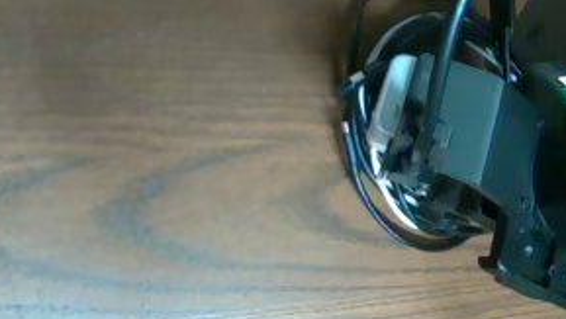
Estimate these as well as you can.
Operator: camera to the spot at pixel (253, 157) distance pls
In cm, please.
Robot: 38.5
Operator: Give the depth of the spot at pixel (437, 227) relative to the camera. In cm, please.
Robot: 38.9
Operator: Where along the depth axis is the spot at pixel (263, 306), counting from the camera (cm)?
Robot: 38.0
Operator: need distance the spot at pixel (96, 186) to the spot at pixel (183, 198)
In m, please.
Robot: 0.049
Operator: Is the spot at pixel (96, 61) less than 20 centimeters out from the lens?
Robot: No
